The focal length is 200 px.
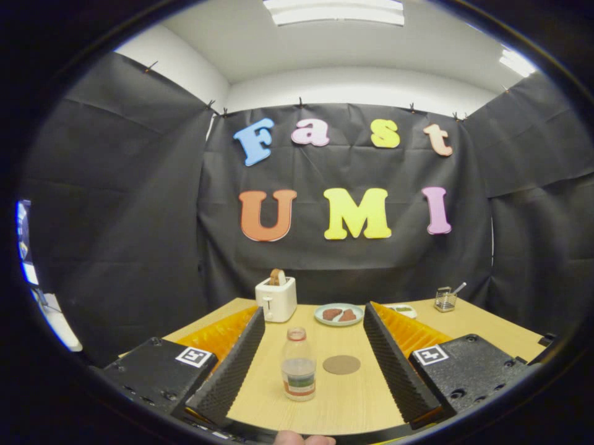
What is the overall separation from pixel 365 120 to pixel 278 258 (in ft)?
3.89

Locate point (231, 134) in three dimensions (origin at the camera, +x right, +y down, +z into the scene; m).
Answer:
(-0.474, -0.721, 1.270)

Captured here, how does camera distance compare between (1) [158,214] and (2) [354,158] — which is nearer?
(1) [158,214]

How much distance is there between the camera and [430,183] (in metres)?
1.02

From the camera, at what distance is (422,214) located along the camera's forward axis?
3.196ft

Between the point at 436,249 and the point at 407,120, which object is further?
the point at 407,120

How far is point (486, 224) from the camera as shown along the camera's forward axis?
0.90 metres

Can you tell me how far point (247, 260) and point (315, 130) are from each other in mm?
1013

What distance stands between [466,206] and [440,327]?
0.91m

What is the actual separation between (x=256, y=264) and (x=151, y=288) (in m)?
0.58

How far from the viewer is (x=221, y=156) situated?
118.9 centimetres

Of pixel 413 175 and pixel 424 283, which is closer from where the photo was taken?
pixel 424 283

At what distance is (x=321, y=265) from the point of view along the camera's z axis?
97.5 cm

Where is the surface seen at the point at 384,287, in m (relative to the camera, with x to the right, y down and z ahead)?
(0.443, 0.378, 0.917)

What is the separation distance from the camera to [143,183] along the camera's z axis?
2.595 feet

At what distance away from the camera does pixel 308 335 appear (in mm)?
563

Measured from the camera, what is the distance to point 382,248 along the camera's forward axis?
963 millimetres
